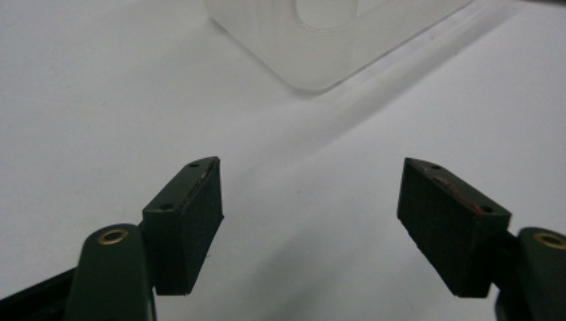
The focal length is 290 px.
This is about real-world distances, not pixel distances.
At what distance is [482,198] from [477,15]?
0.24m

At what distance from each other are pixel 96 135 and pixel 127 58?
0.07 meters

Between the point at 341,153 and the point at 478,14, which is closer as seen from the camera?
the point at 341,153

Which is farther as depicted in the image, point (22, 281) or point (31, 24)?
point (31, 24)

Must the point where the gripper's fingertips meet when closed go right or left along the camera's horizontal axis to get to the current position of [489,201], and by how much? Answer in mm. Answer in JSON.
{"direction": "right", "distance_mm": 42}

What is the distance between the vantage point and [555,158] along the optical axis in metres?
0.17

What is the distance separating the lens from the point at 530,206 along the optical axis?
150 mm

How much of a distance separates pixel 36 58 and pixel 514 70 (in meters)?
0.35

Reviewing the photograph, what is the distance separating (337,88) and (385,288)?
0.407ft

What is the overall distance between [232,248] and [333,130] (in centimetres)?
8.9

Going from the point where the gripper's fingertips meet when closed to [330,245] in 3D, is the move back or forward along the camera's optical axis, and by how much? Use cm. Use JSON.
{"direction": "forward", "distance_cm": 2.5}

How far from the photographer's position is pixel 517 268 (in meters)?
0.06

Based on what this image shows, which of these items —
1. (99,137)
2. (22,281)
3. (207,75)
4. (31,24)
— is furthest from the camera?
(31,24)

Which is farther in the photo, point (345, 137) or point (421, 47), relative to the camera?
point (421, 47)

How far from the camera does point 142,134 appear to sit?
6.83 inches

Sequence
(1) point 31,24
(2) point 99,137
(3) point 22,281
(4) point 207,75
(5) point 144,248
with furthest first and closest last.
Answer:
1. (1) point 31,24
2. (4) point 207,75
3. (2) point 99,137
4. (3) point 22,281
5. (5) point 144,248

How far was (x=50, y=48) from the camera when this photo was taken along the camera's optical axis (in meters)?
0.21

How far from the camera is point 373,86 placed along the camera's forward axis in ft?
0.64

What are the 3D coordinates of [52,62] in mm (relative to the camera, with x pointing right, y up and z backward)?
(-166, 71, -207)

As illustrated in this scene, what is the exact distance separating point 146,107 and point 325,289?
0.15 m

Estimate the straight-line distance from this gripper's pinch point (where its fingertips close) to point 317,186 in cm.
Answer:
4.3

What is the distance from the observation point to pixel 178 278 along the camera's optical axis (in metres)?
0.07

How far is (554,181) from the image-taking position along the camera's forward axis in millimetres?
158

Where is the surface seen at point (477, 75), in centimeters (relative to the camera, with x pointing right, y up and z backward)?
(13.7, 6.0, -20.3)

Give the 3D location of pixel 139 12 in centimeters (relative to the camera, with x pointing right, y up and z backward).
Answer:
(-12.0, 12.4, -24.0)

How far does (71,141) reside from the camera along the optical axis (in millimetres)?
170

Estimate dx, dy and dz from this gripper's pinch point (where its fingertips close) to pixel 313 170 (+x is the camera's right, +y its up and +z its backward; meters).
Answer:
(0.007, 0.002, -0.047)
